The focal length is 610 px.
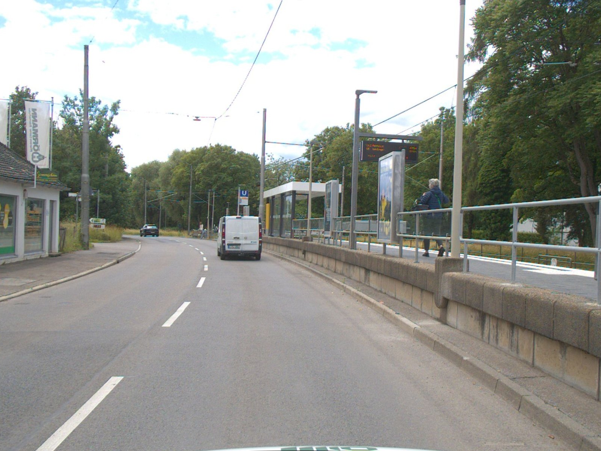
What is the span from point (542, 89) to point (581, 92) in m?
3.77

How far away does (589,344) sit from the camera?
5023 mm

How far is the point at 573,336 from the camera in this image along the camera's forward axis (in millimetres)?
5295

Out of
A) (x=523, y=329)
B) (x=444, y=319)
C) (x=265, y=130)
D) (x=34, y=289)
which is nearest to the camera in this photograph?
(x=523, y=329)

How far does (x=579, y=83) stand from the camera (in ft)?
90.4

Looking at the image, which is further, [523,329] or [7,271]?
[7,271]

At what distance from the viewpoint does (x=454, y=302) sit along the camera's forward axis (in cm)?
874

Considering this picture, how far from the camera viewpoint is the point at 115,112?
53.9m

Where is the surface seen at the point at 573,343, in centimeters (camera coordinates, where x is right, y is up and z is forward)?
(237, -97, 527)

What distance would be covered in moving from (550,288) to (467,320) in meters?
1.76

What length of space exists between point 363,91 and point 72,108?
1679 inches

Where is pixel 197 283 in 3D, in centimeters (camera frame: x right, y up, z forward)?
(-279, -150, 1637)

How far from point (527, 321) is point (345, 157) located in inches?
2470

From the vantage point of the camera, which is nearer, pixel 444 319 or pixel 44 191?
pixel 444 319

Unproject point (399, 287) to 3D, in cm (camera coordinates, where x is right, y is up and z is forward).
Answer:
(195, -116, 1201)

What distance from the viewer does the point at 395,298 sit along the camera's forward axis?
1223 centimetres

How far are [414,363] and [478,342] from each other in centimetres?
103

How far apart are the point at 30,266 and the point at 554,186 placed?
31.4 meters

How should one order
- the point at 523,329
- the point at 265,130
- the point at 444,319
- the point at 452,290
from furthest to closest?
the point at 265,130 > the point at 444,319 > the point at 452,290 > the point at 523,329

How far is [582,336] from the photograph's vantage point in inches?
202

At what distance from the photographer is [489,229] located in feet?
140

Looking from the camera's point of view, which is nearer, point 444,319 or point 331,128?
point 444,319

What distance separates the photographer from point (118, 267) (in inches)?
909
